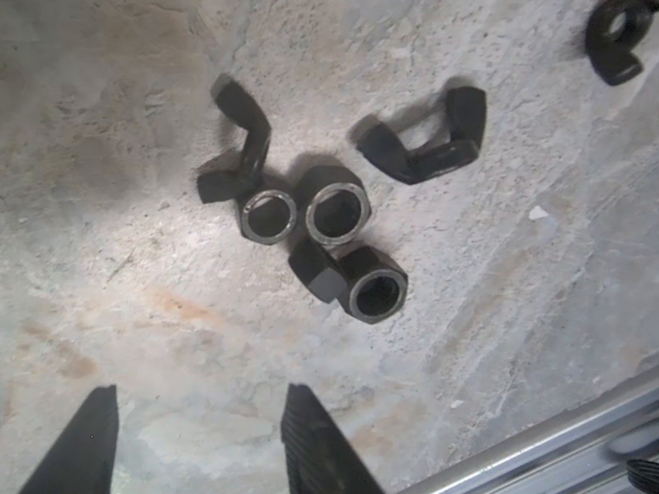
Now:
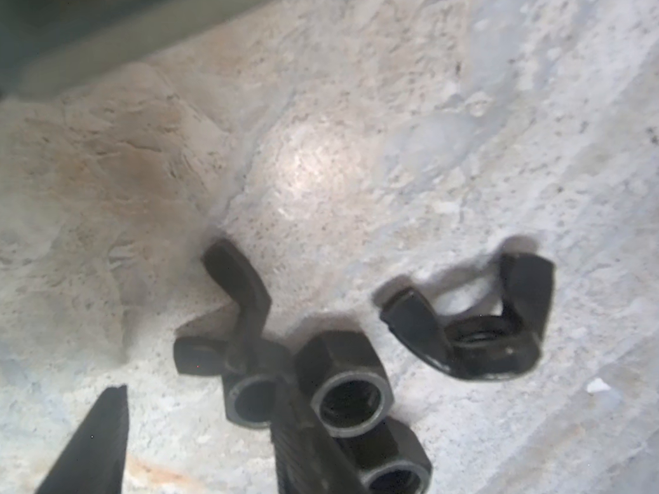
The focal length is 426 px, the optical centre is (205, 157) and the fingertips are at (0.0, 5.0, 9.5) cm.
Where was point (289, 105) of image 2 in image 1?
out of view
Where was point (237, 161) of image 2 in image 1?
[239, 18]
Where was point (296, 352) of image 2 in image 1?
[294, 185]
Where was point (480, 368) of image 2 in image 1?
[432, 167]
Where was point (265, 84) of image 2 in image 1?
out of view
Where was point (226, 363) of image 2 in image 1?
[239, 182]
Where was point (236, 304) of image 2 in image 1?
[244, 134]
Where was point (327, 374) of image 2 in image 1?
[318, 189]
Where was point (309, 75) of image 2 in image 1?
out of view
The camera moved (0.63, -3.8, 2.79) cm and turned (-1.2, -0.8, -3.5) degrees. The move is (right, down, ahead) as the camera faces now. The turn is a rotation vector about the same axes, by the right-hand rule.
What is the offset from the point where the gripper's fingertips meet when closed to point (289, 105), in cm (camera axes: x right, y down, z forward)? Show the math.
In image 1: out of view, so can't triangulate
Estimated depth ≈ 8.5 cm
Right of the camera = (x − centre x) × depth ÷ focal length = (289 − 205) × 8.5 ÷ 426 = 1.7 cm
Down from the camera = (y − centre y) × depth ÷ focal length = (105 − 157) × 8.5 ÷ 426 = -1.0 cm
From the fingertips = (right, down, depth) − fingertips = (1.7, -1.0, 8.5) − (0.0, 5.0, 9.5) = (1.7, -6.0, -1.0) cm
Would the fingertips close on that exact spot? no
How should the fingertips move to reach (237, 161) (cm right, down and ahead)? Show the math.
In image 1: (239, 18)
Lens distortion: small, but non-square pixels can throw off triangulation
Estimated depth ≈ 8.8 cm
Right of the camera = (x − centre x) × depth ÷ focal length = (237 − 205) × 8.8 ÷ 426 = 0.7 cm
Down from the camera = (y − centre y) × depth ÷ focal length = (161 − 157) × 8.8 ÷ 426 = 0.1 cm
From the fingertips = (right, down, depth) − fingertips = (0.7, 0.1, 8.8) − (0.0, 5.0, 9.5) = (0.7, -4.9, -0.7) cm
Would the fingertips close on that exact spot? no
